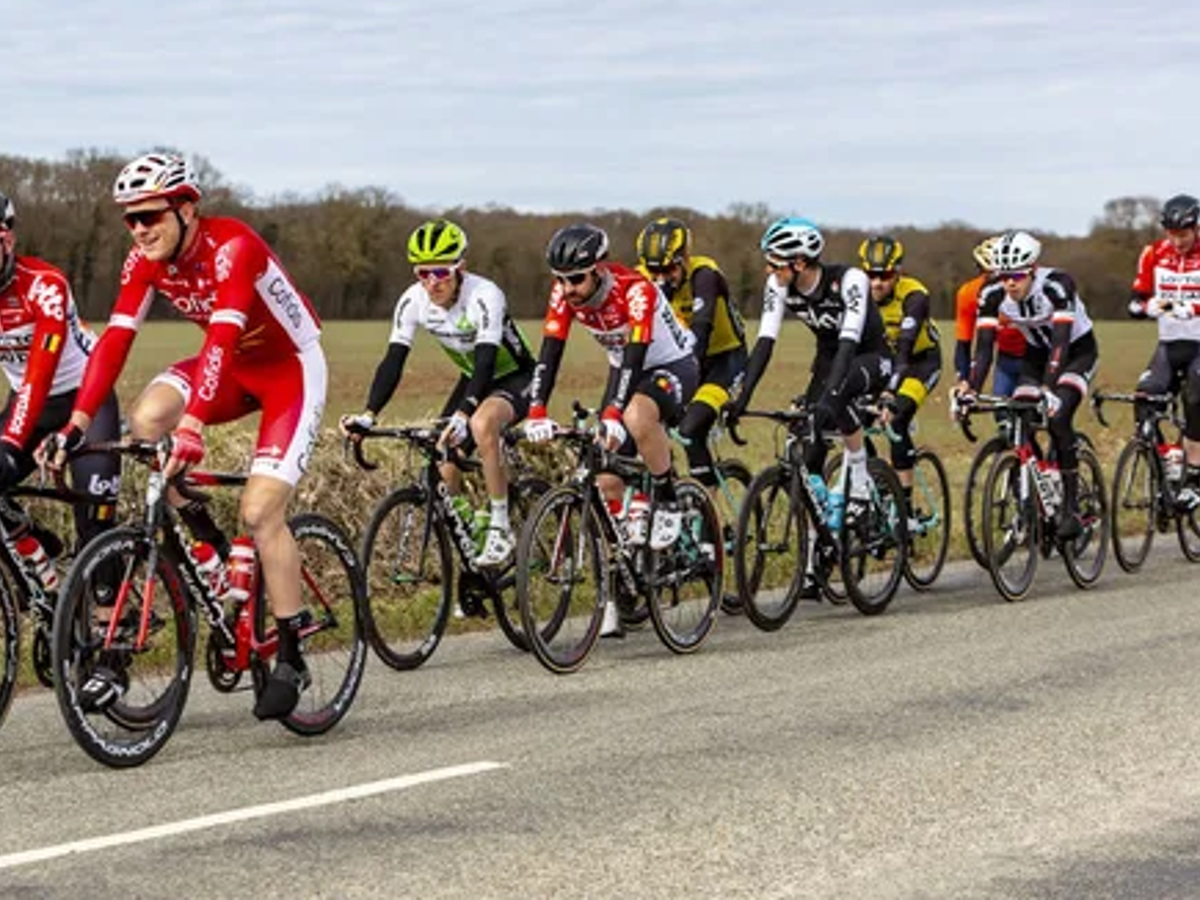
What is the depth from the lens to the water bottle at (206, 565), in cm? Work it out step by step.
Edge pixels: (203, 541), (218, 596)
Physical size parallel to the image plane ≈ 22.5 cm
Apparent size = √((218 − 203)² + (596 − 541)²) = 57 px
Focal length ≈ 2310 px
Depth = focal length × physical size ÷ apparent size = 2310 × 22.5 ÷ 57 = 911.8 cm
